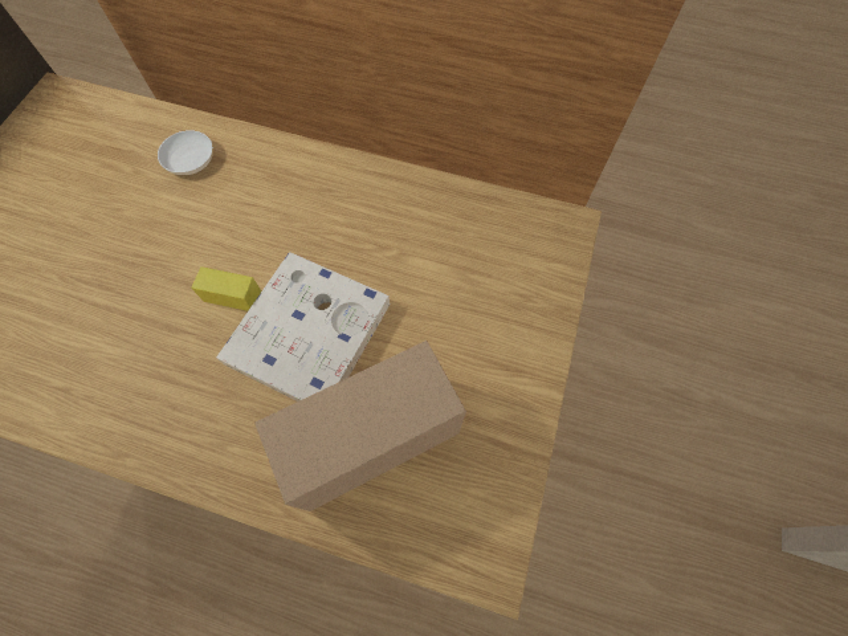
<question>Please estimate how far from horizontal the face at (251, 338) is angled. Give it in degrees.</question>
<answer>Approximately 0 deg.</answer>
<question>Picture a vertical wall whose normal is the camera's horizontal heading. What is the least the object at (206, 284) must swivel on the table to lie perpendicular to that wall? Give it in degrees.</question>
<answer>Approximately 78 deg.</answer>
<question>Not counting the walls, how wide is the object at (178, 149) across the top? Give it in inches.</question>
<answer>Approximately 3.2 inches.</answer>
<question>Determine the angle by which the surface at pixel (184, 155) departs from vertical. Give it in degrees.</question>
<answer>Approximately 90 deg.</answer>
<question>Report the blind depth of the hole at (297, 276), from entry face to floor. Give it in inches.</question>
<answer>Approximately 0.4 inches.</answer>
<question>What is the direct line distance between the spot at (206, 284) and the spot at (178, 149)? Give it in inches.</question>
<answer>Approximately 11.2 inches.</answer>
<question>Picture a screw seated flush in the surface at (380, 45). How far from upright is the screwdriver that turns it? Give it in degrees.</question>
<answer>Approximately 90 deg.</answer>
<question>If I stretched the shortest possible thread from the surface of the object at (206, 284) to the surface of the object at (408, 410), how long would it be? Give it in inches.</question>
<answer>Approximately 7.3 inches.</answer>
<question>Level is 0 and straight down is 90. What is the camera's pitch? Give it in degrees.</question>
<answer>Approximately 66 deg.</answer>
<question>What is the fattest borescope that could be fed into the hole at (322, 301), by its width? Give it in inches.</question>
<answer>Approximately 1.0 inches.</answer>
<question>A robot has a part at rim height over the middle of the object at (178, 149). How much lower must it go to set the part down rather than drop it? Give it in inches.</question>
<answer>Approximately 0.7 inches.</answer>
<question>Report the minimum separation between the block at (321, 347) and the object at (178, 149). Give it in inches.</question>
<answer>Approximately 8.5 inches.</answer>
